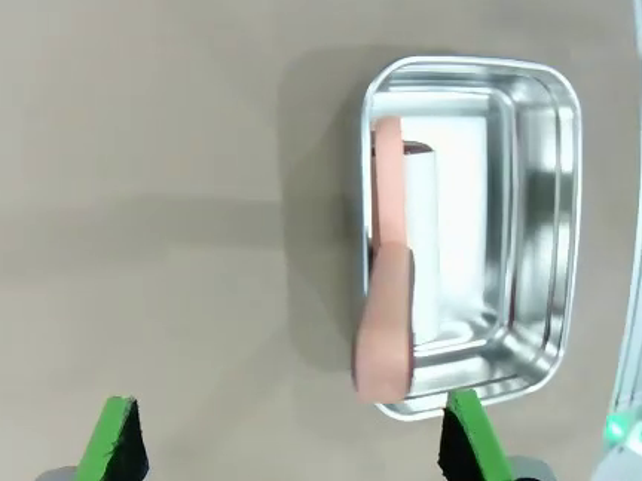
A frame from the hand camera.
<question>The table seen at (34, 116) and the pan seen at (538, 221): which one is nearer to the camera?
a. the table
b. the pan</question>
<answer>a</answer>
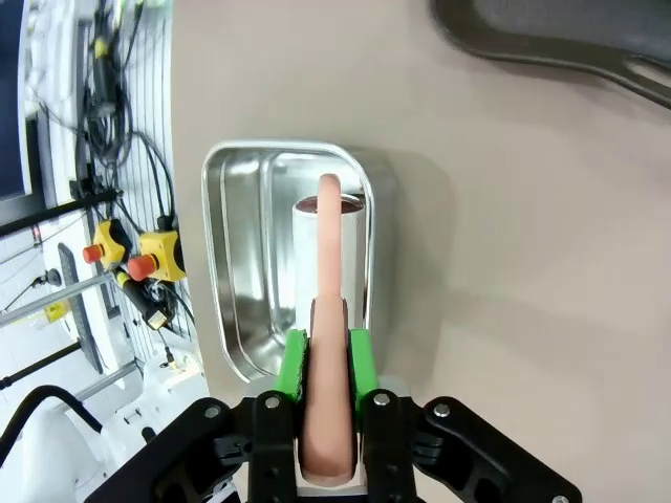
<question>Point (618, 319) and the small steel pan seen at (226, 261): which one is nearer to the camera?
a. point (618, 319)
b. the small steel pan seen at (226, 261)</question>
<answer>a</answer>
